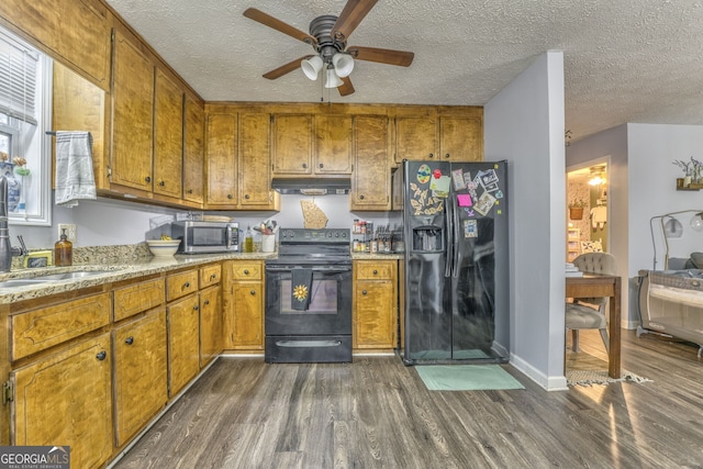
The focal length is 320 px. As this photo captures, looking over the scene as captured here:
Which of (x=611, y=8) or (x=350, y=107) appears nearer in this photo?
(x=611, y=8)

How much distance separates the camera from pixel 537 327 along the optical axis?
240 centimetres

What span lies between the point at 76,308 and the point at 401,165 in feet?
7.84

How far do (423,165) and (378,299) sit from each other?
1.26 metres

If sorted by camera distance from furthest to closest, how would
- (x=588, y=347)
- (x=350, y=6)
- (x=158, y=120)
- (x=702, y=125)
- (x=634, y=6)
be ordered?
(x=702, y=125), (x=588, y=347), (x=158, y=120), (x=634, y=6), (x=350, y=6)

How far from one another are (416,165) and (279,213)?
5.35ft

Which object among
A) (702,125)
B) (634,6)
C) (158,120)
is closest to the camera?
(634,6)

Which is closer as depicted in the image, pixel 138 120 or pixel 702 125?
pixel 138 120

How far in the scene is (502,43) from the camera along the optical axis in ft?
7.20

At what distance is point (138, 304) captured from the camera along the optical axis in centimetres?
167

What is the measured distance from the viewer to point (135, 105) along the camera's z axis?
2.13 metres

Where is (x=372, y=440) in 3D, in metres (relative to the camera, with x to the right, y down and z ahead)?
(0.12, 1.12, 1.72)

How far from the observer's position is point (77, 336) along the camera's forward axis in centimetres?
128

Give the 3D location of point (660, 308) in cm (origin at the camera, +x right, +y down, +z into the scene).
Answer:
(317, 76, 325)

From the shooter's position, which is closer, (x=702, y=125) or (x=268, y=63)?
(x=268, y=63)

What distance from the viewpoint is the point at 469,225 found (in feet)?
8.88

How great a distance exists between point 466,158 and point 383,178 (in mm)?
889

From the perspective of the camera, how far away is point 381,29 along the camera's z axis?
81.1 inches

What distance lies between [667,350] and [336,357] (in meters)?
3.17

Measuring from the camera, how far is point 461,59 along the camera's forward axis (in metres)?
2.41

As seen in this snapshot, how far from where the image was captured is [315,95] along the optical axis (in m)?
3.02

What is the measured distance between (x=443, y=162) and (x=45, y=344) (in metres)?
2.63

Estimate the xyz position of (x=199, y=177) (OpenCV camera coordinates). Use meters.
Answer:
(-1.50, -0.56, 3.12)
